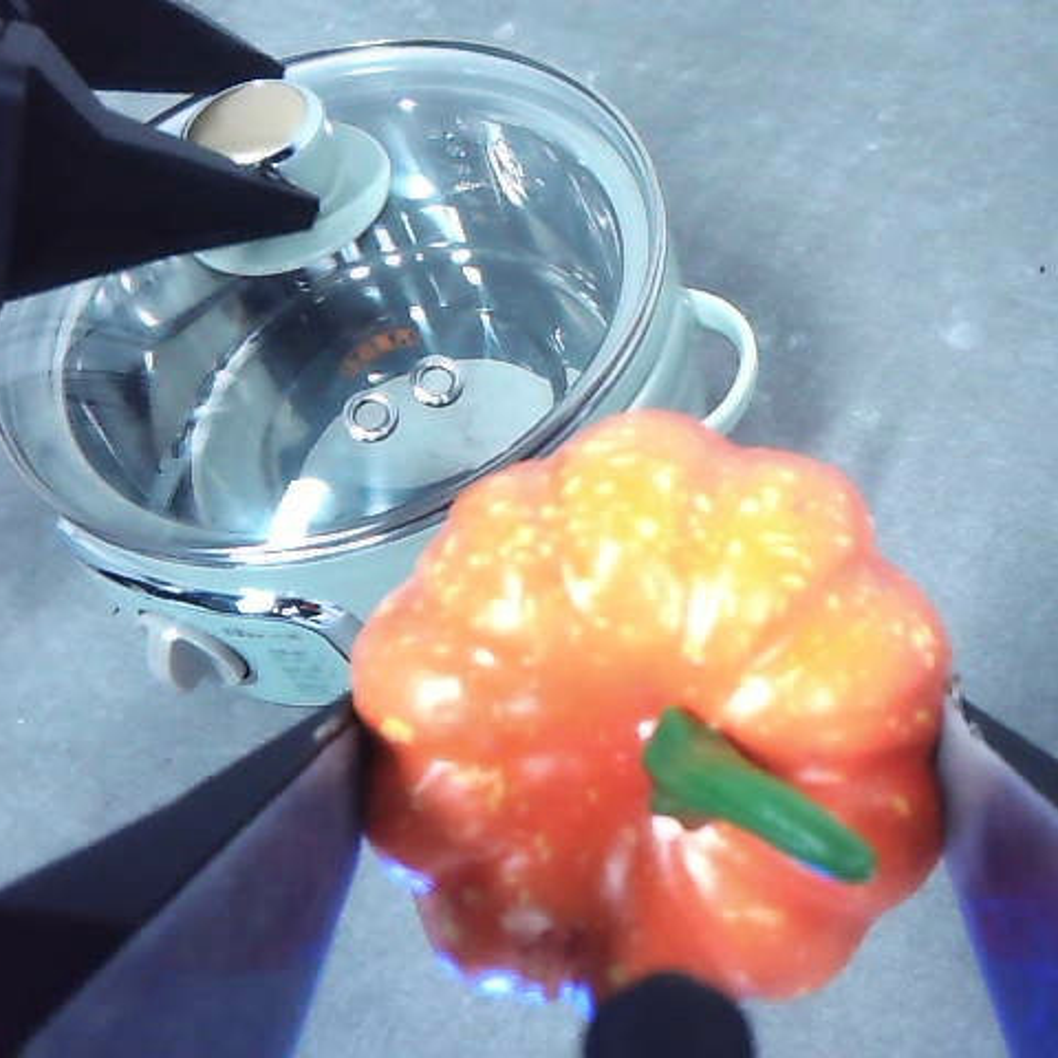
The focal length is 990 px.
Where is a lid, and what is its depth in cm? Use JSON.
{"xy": [254, 402], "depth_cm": 45.3}
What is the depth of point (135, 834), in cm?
7.9
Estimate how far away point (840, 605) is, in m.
0.112
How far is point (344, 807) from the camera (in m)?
0.106
